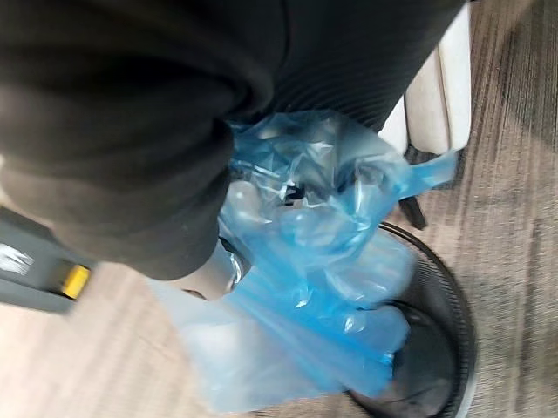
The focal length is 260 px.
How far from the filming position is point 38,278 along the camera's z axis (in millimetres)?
1000

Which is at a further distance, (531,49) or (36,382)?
(36,382)

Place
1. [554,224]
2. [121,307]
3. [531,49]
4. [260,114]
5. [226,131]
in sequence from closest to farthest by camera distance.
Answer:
[226,131]
[260,114]
[554,224]
[531,49]
[121,307]

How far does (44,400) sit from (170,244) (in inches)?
53.49

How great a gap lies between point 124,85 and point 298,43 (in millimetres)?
41

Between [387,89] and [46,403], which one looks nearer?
[387,89]

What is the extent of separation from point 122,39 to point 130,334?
3.214ft

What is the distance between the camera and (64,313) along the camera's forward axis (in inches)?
44.81

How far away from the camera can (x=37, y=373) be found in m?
1.054

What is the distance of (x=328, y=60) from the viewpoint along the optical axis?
0.069 meters

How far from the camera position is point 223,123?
61 mm

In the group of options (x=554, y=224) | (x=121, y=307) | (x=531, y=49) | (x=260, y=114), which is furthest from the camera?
(x=121, y=307)

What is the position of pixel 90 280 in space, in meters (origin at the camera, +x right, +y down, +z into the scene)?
(-0.782, 0.266, 1.146)

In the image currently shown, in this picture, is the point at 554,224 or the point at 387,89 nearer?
the point at 387,89

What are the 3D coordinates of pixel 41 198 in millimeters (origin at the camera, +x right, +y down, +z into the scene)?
(-45, -4, 51)

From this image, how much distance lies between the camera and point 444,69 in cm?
25.8

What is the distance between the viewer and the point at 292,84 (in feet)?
0.248

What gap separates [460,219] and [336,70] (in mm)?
496

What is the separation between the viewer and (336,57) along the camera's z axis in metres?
0.068

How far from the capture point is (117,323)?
0.893m

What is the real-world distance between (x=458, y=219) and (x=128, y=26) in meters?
0.548

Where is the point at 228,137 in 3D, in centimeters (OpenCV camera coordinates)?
(-1.0, -2.0, 6.3)

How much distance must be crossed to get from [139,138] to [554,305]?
522mm
